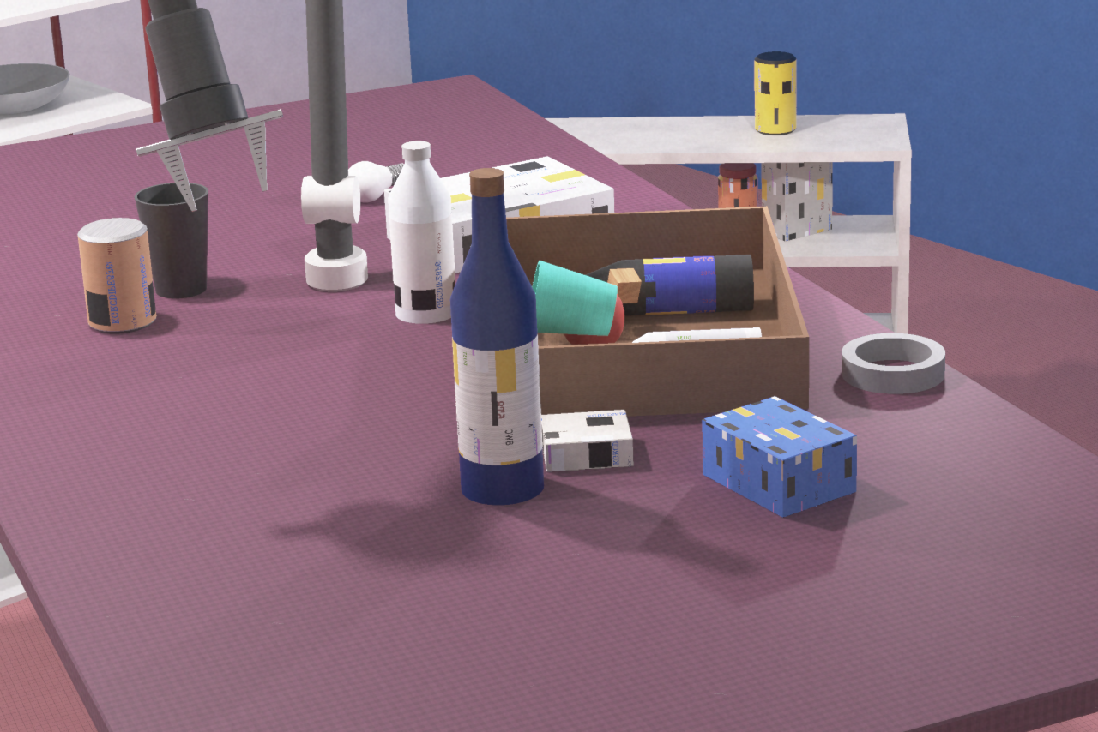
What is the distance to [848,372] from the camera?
7.838ft

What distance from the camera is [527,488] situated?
85.29 inches

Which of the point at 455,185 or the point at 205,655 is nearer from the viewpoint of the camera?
the point at 205,655

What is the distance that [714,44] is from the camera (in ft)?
19.138

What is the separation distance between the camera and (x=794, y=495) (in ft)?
6.943

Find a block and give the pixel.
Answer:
(625, 284)

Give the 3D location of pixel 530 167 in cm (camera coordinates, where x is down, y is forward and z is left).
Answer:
(-23.9, 289.6, 2.2)

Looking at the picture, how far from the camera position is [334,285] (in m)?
2.691

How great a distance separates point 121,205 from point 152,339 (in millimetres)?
483

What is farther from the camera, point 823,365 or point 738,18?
point 738,18

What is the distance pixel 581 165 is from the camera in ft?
10.166

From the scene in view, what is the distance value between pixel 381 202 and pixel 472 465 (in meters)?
0.891

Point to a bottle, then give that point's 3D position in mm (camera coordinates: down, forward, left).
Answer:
(689,285), at (-86, 2547, -149)

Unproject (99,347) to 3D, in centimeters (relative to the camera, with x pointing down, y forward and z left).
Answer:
(-2.0, 256.6, 48.0)

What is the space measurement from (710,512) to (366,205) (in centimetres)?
98.3

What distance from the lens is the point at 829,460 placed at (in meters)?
2.128

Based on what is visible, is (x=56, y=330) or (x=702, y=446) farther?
(x=56, y=330)

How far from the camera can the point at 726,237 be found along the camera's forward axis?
105.87 inches
